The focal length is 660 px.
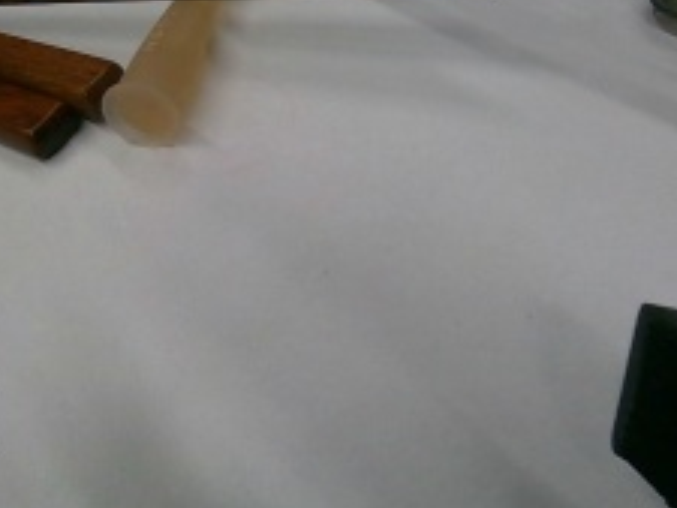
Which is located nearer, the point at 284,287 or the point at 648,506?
the point at 648,506

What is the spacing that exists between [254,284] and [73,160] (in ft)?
0.213

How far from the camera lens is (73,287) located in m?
0.140

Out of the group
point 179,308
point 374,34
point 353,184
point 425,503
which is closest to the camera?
point 425,503

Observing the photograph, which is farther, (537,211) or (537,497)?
(537,211)

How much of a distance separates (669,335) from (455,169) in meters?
0.085

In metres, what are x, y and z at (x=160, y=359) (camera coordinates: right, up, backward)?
(-0.036, -0.021, -0.129)

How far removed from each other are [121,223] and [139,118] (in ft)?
0.096

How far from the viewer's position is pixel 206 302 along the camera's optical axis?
13.8 centimetres

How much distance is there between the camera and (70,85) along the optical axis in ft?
0.537

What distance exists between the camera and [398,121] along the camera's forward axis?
0.557 feet

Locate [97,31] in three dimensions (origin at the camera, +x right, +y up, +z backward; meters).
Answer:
(-0.076, 0.071, -0.200)

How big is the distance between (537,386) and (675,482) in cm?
4.6

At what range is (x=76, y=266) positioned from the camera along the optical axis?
14.4 centimetres

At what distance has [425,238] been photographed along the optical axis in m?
0.147

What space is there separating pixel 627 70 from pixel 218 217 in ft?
0.360

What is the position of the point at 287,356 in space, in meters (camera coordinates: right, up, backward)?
(-0.010, -0.020, -0.130)

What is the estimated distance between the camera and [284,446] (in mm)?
118

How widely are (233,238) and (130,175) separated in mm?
36

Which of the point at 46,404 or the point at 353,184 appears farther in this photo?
the point at 353,184

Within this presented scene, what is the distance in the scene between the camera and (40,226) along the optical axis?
0.152 m

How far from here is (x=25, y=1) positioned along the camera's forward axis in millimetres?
193

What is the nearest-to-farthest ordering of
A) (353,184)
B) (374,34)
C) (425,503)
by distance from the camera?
1. (425,503)
2. (353,184)
3. (374,34)
